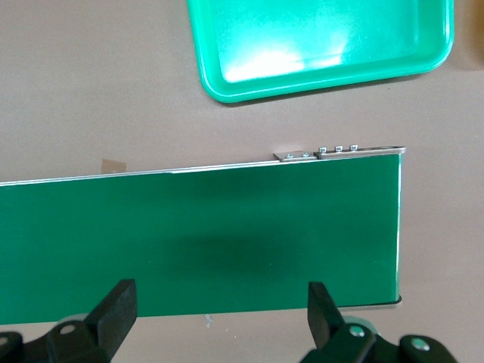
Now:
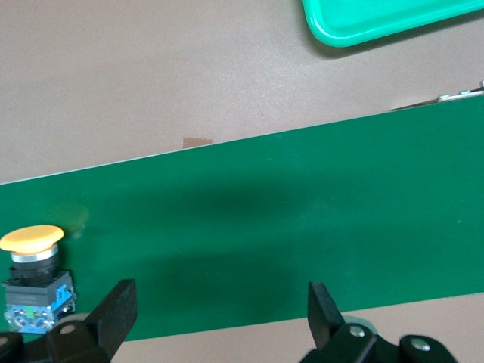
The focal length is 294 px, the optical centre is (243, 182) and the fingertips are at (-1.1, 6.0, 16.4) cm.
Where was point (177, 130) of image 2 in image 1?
[96, 152]
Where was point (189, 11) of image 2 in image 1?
[106, 56]
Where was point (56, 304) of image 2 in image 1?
out of view
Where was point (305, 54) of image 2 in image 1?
[203, 102]
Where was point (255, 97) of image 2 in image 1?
[162, 131]
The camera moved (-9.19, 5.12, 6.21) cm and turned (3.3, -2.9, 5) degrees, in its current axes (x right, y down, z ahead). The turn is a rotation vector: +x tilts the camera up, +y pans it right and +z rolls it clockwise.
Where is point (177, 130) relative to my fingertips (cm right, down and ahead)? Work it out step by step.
In image 1: (96, 152)
Lens distortion: small
Without the rotation = (96, 152) rotated by (-3.3, 2.9, -5) degrees = (113, 181)
Parallax in x = 113 - 177 = -64 px
Pixels from centre = 113 - 243 = -130 px
Depth = (focal length * move right - pixels from centre * move ahead) / parallax = (294 * (-9.19) - (-130) * 6.21) / (-64) = (-2701.86 - (-807.3)) / (-64) = -1894.56 / (-64) = 29.6 cm
Right of the camera = (x - centre x) * depth / focal length = (177 - 243) * 29.6 / 294 = -6.6 cm
Down from the camera = (y - centre y) * depth / focal length = (130 - 182) * 29.6 / 294 = -5.2 cm
From the fingertips = (right, down, depth) - fingertips = (-6.6, -5.2, 29.6) - (-1.1, 6.0, 16.4) = (-5.5, -11.2, 13.2) cm
Would closing now pinch that exact spot? no
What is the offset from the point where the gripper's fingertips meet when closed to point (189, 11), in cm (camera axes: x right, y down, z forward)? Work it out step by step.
In image 1: (106, 56)
Lens distortion: small
Without the rotation = (106, 56) rotated by (-3.3, 2.9, -5) degrees = (117, 89)
Parallax in y = 89 - 11 = 78 px
Pixels from centre = 89 - 182 = -93 px
Depth = (focal length * move down - pixels from centre * move ahead) / parallax = (294 * 5.12 - (-93) * 6.21) / 78 = (1505.28 - (-577.53)) / 78 = 2082.81 / 78 = 26.7 cm
Right of the camera ~ -5.0 cm
Down from the camera ~ -15.7 cm
From the fingertips = (right, down, depth) - fingertips = (-5.0, -15.7, 26.7) - (-1.1, 6.0, 16.4) = (-3.9, -21.7, 10.3) cm
Would closing now pinch that exact spot? no
